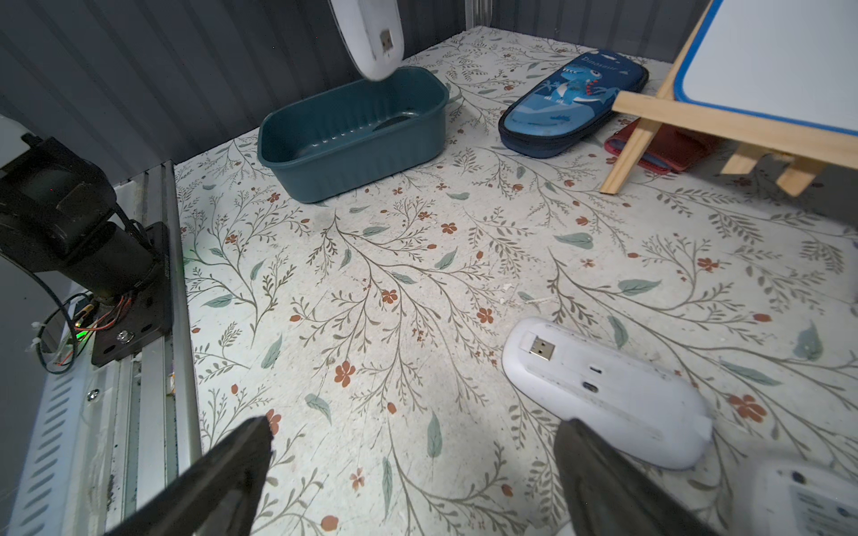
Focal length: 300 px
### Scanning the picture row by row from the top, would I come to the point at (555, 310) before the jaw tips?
Yep.

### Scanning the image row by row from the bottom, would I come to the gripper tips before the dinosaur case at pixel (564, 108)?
Yep.

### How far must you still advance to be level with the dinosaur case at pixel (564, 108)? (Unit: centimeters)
The dinosaur case at pixel (564, 108) lies ahead of the gripper tips, along the gripper axis, by 33.1 cm.

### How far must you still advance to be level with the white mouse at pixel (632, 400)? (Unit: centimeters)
The white mouse at pixel (632, 400) lies ahead of the gripper tips, along the gripper axis, by 5.9 cm.

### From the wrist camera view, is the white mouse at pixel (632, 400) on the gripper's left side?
Nope

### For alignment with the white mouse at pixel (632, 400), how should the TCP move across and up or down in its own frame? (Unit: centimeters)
Aligning the claw with the white mouse at pixel (632, 400) in the gripper's own frame takes 12.3 cm to the right and 5.4 cm down.

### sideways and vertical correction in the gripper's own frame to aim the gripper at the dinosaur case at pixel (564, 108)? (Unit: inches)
To center the dinosaur case at pixel (564, 108) on the tool axis, the gripper moves 6.8 in to the right and 3.2 in up.

